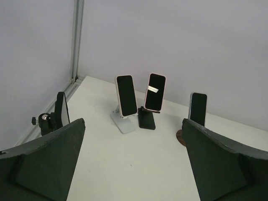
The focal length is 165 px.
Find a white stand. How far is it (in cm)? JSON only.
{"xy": [122, 123], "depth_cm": 64.5}
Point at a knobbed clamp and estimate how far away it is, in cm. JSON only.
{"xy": [62, 109], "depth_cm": 31.0}
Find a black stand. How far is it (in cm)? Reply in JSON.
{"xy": [146, 119], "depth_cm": 70.0}
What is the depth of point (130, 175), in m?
0.499
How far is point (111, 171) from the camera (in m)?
0.493
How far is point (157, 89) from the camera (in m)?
0.660
